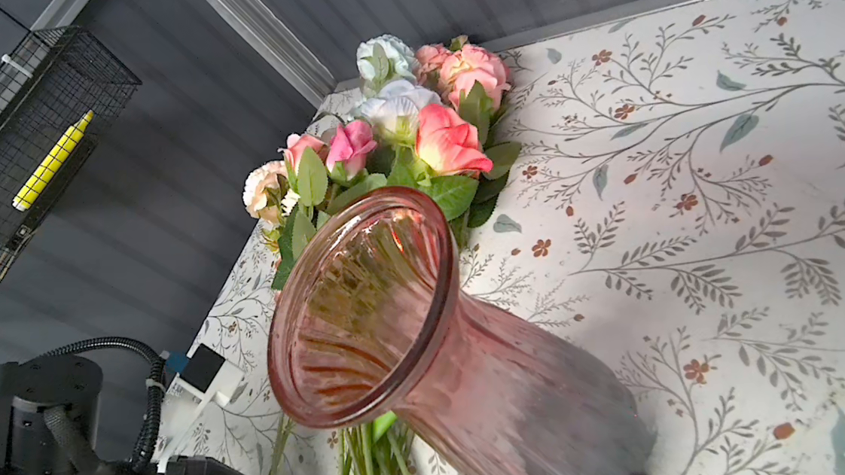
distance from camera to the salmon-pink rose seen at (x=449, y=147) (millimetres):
447
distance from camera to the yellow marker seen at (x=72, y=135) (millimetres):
554
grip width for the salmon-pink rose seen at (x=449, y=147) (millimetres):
55
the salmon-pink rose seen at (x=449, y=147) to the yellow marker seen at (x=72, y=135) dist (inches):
16.1
